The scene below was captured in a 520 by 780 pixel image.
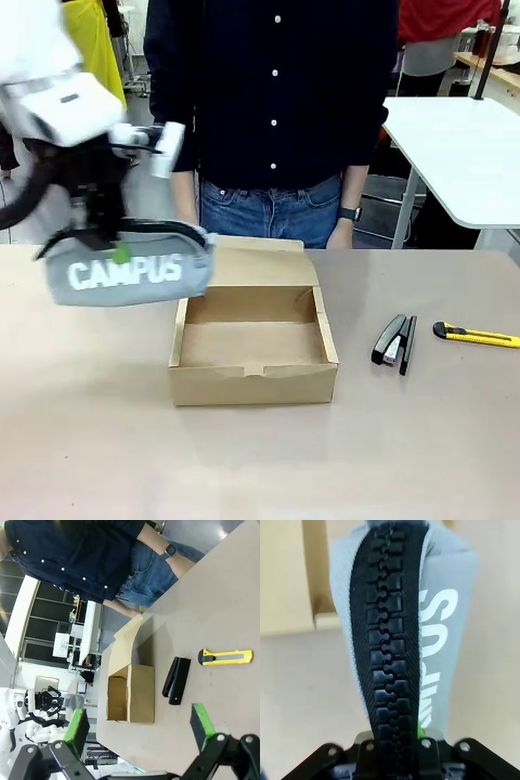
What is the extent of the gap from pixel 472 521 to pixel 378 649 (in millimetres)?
335

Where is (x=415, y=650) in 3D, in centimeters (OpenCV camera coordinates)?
(0.9, 0.0, 8.4)

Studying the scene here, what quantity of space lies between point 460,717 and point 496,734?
0.084 m

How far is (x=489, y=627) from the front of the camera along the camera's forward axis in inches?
14.15

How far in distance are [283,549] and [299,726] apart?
330 mm

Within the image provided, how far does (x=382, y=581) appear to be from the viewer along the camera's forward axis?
0.079 metres

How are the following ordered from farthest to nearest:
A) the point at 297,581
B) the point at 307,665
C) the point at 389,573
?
the point at 307,665 → the point at 297,581 → the point at 389,573

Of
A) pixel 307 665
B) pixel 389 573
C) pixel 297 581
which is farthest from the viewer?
pixel 307 665

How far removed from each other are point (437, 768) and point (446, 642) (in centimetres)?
5.9

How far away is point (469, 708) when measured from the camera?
1.301 ft

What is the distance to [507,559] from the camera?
1.081ft

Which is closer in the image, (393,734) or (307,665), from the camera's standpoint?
(393,734)

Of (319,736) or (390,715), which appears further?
(319,736)

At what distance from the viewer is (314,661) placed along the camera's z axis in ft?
1.327

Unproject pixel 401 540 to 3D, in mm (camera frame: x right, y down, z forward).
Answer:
(4, -38, 79)

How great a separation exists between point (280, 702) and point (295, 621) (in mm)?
215

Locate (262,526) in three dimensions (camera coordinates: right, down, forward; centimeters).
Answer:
(-17.9, -17.4, 27.8)

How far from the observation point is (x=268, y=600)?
0.302 meters

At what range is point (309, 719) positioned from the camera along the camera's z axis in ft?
1.431

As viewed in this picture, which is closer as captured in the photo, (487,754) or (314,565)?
(487,754)

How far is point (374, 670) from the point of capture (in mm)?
86

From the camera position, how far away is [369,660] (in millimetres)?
85

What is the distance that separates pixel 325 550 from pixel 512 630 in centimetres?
31.9
